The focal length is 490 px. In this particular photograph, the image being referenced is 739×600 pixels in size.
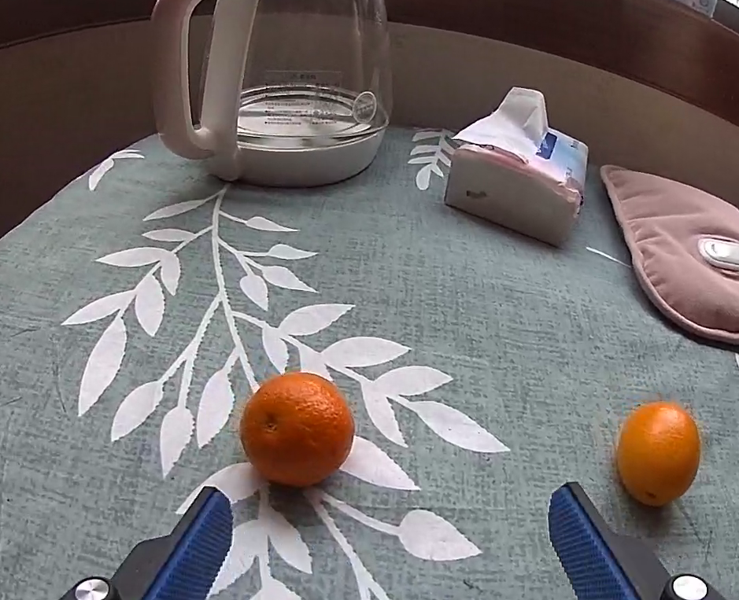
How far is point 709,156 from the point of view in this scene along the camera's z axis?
1.584ft

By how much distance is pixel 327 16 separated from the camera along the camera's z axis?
11.88 inches

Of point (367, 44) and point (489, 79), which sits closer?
point (367, 44)

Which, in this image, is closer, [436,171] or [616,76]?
[436,171]

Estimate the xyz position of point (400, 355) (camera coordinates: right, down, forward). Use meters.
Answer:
(0.014, 0.025, 0.218)

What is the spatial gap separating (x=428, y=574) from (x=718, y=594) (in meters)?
0.103

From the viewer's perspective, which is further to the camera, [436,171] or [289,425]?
[436,171]

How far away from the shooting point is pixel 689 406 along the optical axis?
0.212 m

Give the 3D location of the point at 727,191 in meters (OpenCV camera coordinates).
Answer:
(0.464, -0.160, 0.499)

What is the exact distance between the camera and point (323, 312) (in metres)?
0.233

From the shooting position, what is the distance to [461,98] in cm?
49.8

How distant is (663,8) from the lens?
0.394m

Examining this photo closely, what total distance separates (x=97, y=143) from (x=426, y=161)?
1.413 ft

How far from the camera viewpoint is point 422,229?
304mm

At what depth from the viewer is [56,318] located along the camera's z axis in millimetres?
202

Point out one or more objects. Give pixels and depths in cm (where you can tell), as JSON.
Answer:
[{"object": "glass kettle", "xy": [301, 53]}, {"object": "oval orange", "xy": [659, 451], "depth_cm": 15.6}, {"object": "rounder orange", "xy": [297, 428], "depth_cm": 14.8}, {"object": "tissue pack", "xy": [516, 173], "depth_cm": 30.9}]

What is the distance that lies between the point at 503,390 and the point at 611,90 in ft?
1.438

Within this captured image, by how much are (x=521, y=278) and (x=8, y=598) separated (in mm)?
290
